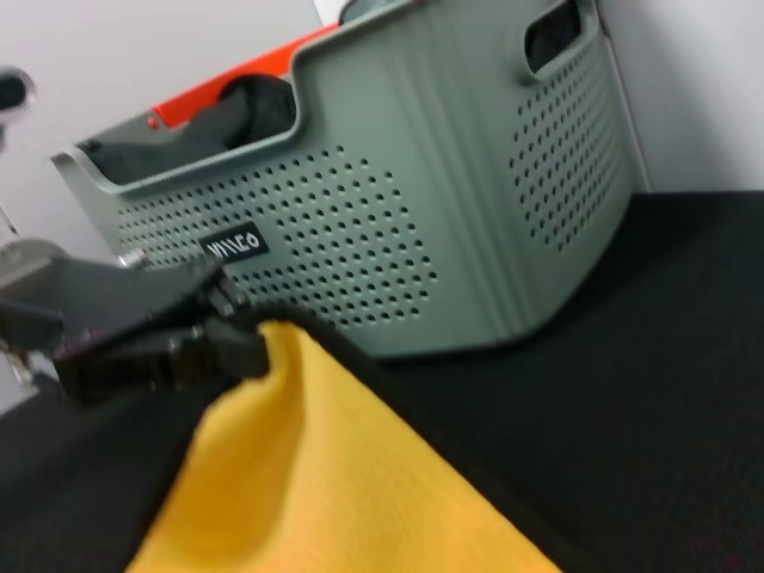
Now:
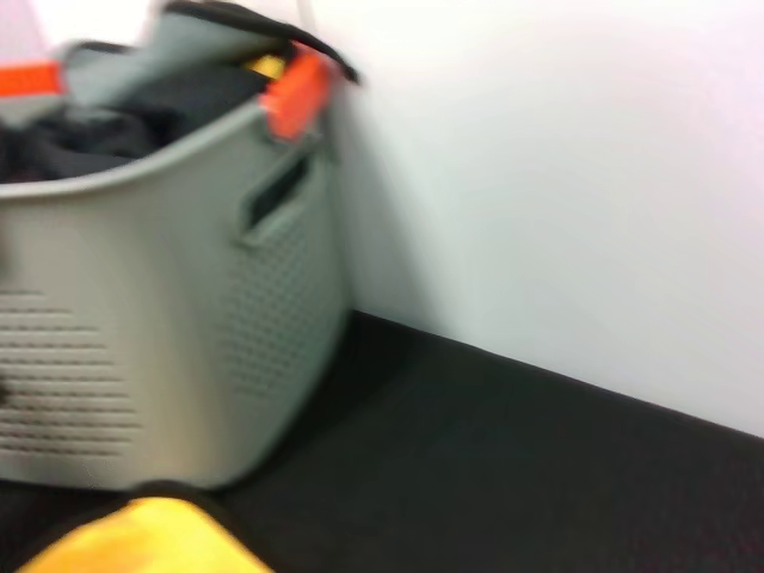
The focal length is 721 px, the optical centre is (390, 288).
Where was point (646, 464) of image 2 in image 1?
out of view
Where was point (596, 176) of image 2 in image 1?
out of view
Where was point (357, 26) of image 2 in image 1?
out of view
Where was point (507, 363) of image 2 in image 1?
out of view
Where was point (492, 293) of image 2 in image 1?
out of view
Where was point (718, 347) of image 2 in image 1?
out of view
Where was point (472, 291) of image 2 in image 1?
out of view
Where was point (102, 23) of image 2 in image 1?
out of view
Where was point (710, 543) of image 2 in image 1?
out of view
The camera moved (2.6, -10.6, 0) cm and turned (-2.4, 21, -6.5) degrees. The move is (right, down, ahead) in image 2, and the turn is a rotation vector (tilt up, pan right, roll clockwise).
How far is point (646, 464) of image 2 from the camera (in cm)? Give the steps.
In image 1: out of view, so can't triangulate
Depth by eye ≈ 40.5 cm
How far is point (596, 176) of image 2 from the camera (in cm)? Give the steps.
In image 1: out of view, so can't triangulate
Depth by eye ≈ 42.8 cm
